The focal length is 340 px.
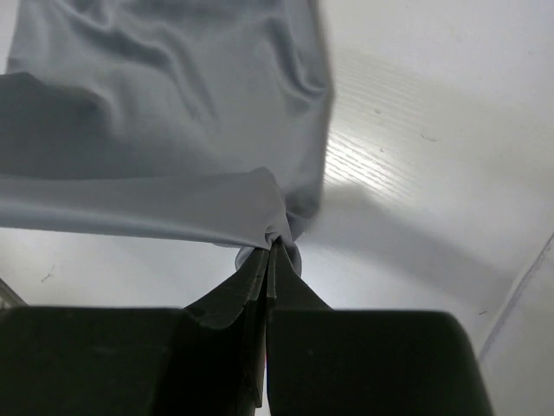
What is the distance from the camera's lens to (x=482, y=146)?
27.2 cm

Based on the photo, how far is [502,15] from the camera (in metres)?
0.261

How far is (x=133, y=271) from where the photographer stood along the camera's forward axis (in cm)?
42.2

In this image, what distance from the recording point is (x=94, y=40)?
1.376 feet

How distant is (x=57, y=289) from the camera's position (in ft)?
1.583

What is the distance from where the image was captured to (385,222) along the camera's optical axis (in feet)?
0.997

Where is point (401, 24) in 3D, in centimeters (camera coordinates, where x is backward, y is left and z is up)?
(-29.0, -10.1, 15.6)

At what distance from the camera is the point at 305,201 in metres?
0.329

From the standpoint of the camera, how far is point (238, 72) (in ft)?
1.140

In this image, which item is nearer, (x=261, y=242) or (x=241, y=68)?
(x=261, y=242)

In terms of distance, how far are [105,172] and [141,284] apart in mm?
144

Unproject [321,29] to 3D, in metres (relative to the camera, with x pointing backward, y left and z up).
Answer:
(-0.316, -0.035, 0.165)

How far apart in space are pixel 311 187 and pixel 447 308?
0.159m

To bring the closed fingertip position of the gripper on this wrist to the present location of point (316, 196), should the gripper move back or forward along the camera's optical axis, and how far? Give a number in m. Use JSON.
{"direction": "forward", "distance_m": 0.176}

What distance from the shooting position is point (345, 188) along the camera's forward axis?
1.035ft

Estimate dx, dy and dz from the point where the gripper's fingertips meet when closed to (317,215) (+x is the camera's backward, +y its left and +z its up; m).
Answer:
(-0.177, -0.037, 0.010)

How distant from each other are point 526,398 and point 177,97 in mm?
430

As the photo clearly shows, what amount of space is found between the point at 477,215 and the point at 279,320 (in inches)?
11.43

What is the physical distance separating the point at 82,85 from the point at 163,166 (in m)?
0.170

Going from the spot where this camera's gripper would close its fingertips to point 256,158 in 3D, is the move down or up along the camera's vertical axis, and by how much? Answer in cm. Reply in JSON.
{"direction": "up", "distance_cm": 6.8}

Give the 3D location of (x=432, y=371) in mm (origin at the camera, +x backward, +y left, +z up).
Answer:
(-30, -13, -15)

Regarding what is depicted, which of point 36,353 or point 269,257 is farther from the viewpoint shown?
point 269,257

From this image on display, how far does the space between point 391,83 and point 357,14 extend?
0.235 ft

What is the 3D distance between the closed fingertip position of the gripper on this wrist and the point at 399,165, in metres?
0.191

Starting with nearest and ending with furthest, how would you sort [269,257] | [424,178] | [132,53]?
[269,257]
[424,178]
[132,53]

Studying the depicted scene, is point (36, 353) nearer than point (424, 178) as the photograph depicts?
Yes

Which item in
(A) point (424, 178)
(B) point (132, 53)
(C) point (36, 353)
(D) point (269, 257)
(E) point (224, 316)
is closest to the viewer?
(C) point (36, 353)
